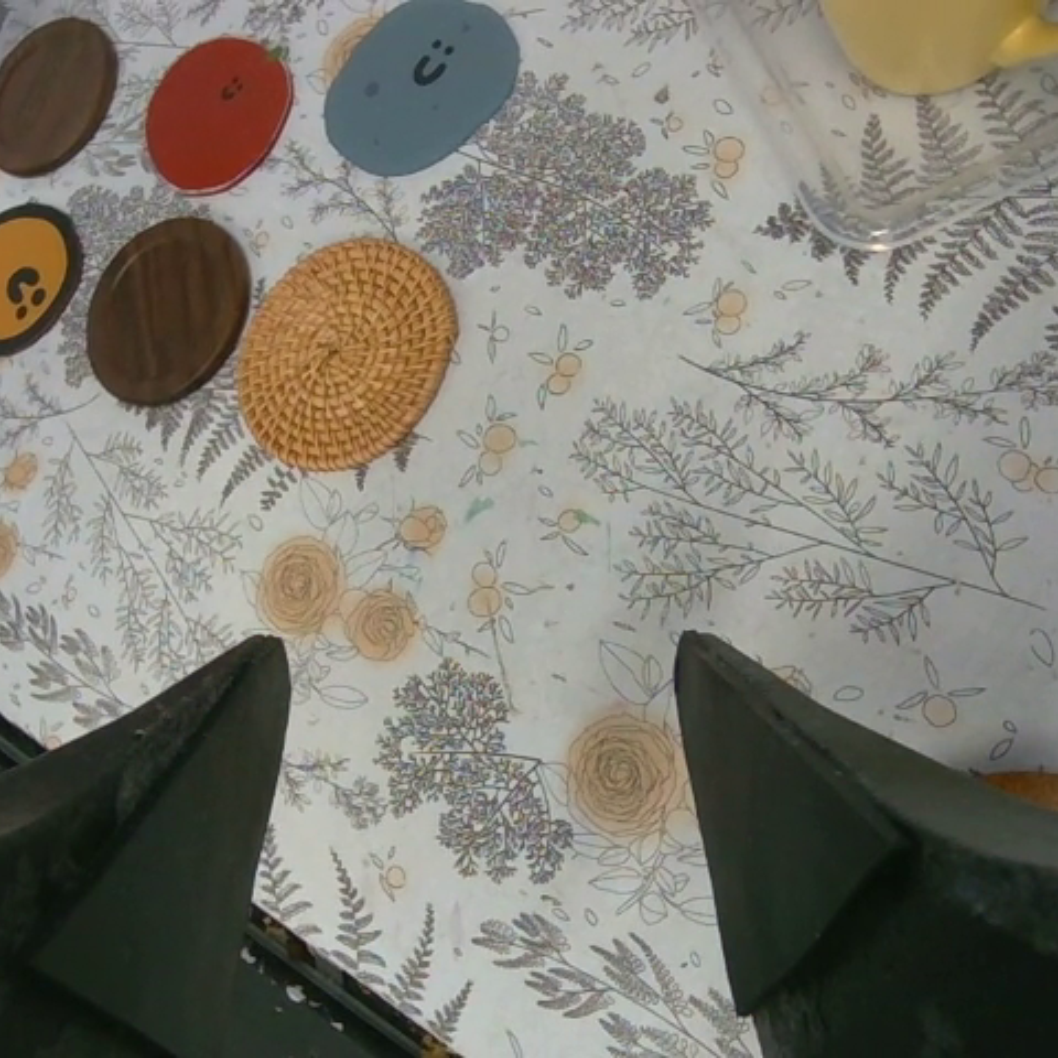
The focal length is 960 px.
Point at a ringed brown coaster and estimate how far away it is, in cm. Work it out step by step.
Pixel: (349, 340)
Edge pixels: (294, 466), (396, 246)
Span in pixels = √((396 - 294)² + (466 - 246)²) = 242 px
True span ≈ 9.8 cm
Depth = focal length × true span / span in pixels = 960 × 9.8 / 242 = 38.9 cm
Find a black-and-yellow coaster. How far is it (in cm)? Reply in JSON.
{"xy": [18, 263], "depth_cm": 48.0}
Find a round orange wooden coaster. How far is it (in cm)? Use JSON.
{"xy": [225, 89], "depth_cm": 44.6}
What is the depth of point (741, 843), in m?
0.112
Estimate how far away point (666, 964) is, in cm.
29.5
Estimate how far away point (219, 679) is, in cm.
11.9
